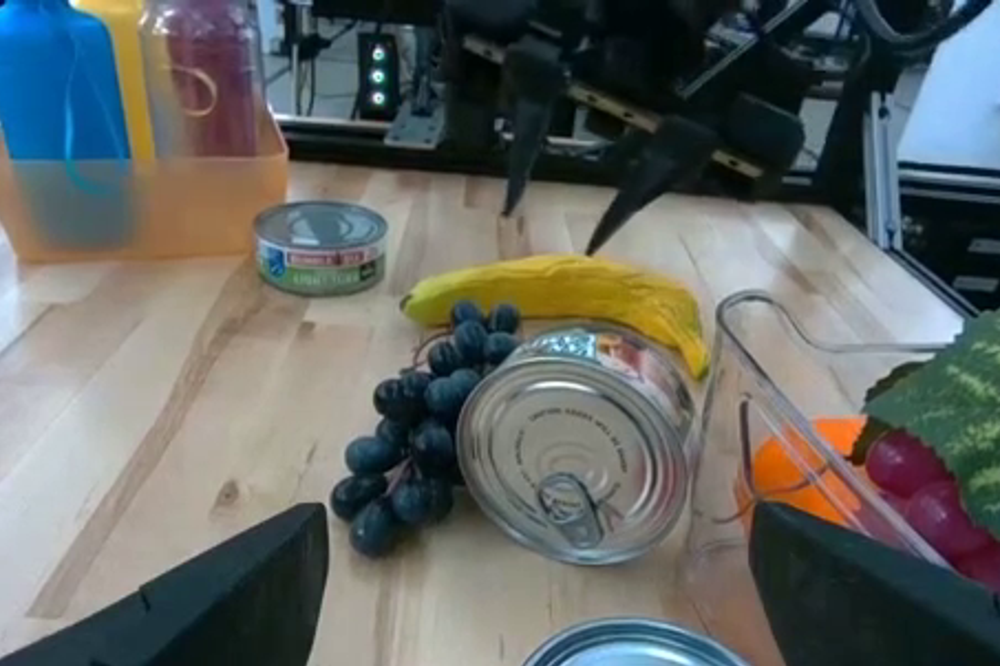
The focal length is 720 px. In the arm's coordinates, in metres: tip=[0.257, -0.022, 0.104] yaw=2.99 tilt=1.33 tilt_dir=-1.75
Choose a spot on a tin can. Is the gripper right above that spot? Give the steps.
Tin can: pixel (581, 448)
Where the gripper would land: below the image
Gap right in the image ≈ 0.032 m
Gap up in the image ≈ 0.118 m
Image right, in the arm's axes = (cos(yaw), sin(yaw)) = (cos(2.99), sin(2.99)) = (-0.989, 0.151)
Image up, in the arm's axes = (-sin(yaw), cos(yaw)) = (-0.151, -0.989)
Move = gap right * image right + gap up * image up = 0.032 * (-0.989, 0.151) + 0.118 * (-0.151, -0.989) = (-0.049, -0.112) m
Target = tip + move = (0.257, -0.022) + (-0.049, -0.112) = (0.208, -0.134) m
Distance to move = sqrt((-0.049)^2 + (-0.112)^2) = 0.122 m
Lined up (within 0.02 m)? 0.122 >= 0.02, so no
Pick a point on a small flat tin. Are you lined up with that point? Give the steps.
Small flat tin: pixel (318, 243)
Where the gripper would land: below the image
Gap right in the image ≈ -0.103 m
Gap up in the image ≈ 0.347 m
Image right, in the arm's axes = (cos(yaw), sin(yaw)) = (cos(2.99), sin(2.99)) = (-0.989, 0.151)
Image up, in the arm's axes = (-sin(yaw), cos(yaw)) = (-0.151, -0.989)
Move = gap right * image right + gap up * image up = -0.103 * (-0.989, 0.151) + 0.347 * (-0.151, -0.989) = (0.049, -0.359) m
Target = tip + move = (0.257, -0.022) + (0.049, -0.359) = (0.306, -0.381) m
Distance to move = sqrt(0.049^2 + (-0.359)^2) = 0.362 m
Lined up (within 0.02 m)? 0.362 >= 0.02, so no
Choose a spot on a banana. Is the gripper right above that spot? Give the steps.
Banana: pixel (564, 287)
Where the gripper would land: below the image
Gap right in the image ≈ 0.051 m
Gap up in the image ≈ 0.323 m
Image right, in the arm's axes = (cos(yaw), sin(yaw)) = (cos(2.99), sin(2.99)) = (-0.989, 0.151)
Image up, in the arm's axes = (-sin(yaw), cos(yaw)) = (-0.151, -0.989)
Move = gap right * image right + gap up * image up = 0.051 * (-0.989, 0.151) + 0.323 * (-0.151, -0.989) = (-0.099, -0.312) m
Target = tip + move = (0.257, -0.022) + (-0.099, -0.312) = (0.158, -0.334) m
Distance to move = sqrt((-0.099)^2 + (-0.312)^2) = 0.327 m
Lined up (within 0.02 m)? 0.327 >= 0.02, so no
